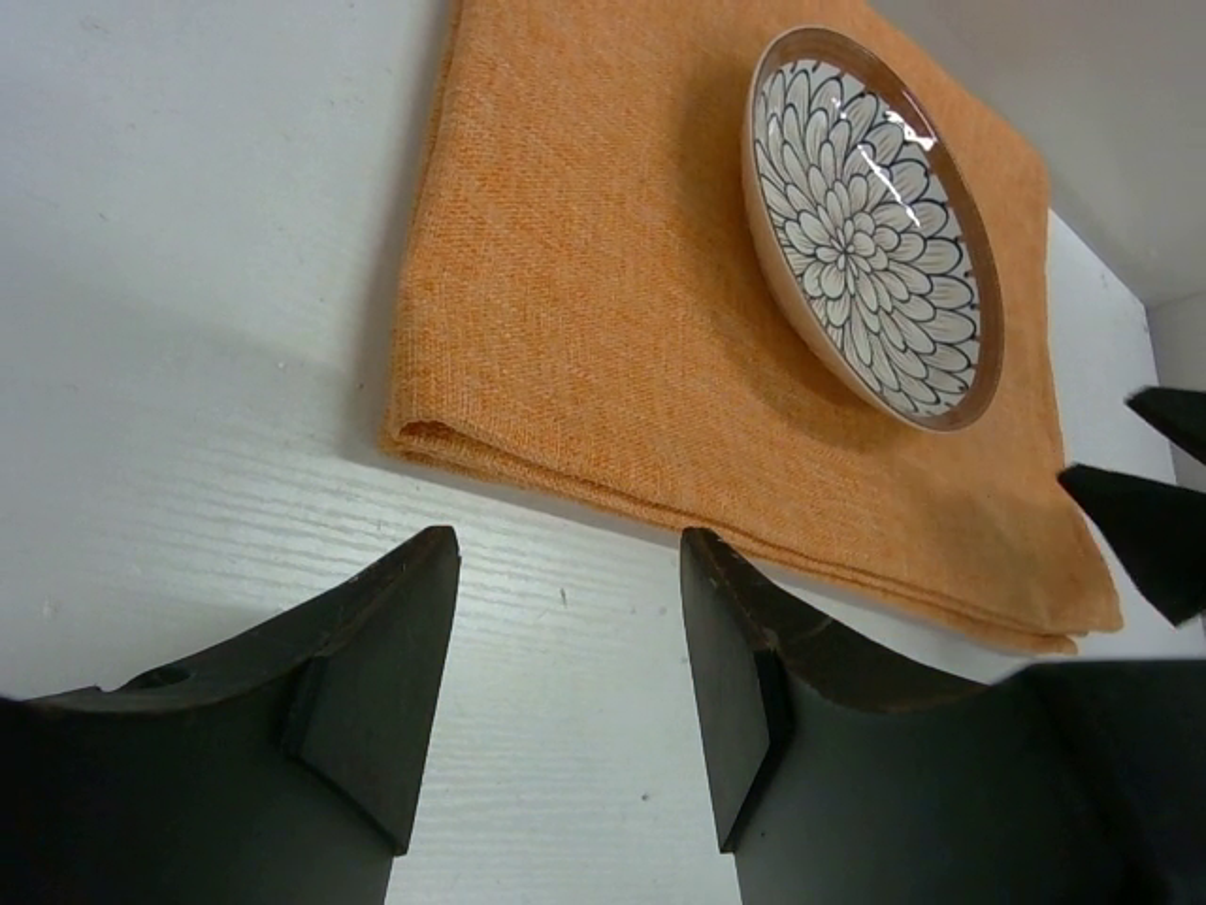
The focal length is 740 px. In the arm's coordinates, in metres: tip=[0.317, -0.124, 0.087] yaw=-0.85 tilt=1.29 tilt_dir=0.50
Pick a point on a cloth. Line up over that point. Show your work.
Cloth: pixel (596, 349)
Going straight down, the gripper lands at: (418, 593)
Offset right in the picture ~ 0.052 m
Offset up in the picture ~ 0.088 m
Picture right, in the arm's axes = (cos(yaw), sin(yaw)) = (cos(-0.85), sin(-0.85)) = (0.660, -0.751)
Picture up, in the arm's axes = (-sin(yaw), cos(yaw)) = (0.751, 0.660)
Move = offset right * picture right + offset up * picture up = 0.052 * (0.660, -0.751) + 0.088 * (0.751, 0.660) = (0.100, 0.019) m
New position = tip + move = (0.317, -0.124) + (0.100, 0.019) = (0.417, -0.105) m
Length of the move = sqrt(0.100**2 + 0.019**2) = 0.102 m
Lined up before moving (within 0.02 m)? 0.102 >= 0.02, so no
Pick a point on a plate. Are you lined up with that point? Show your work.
Plate: pixel (863, 217)
Going straight down, the gripper lands at: (418, 593)
Offset right in the picture ~ 0.225 m
Offset up in the picture ~ 0.218 m
Picture right, in the arm's axes = (cos(yaw), sin(yaw)) = (cos(-0.85), sin(-0.85)) = (0.660, -0.751)
Picture up, in the arm's axes = (-sin(yaw), cos(yaw)) = (0.751, 0.660)
Move = offset right * picture right + offset up * picture up = 0.225 * (0.660, -0.751) + 0.218 * (0.751, 0.660) = (0.312, -0.025) m
New position = tip + move = (0.317, -0.124) + (0.312, -0.025) = (0.629, -0.149) m
Length of the move = sqrt(0.312**2 + (-0.025)**2) = 0.313 m
Lined up (within 0.02 m)? 0.313 >= 0.02, so no
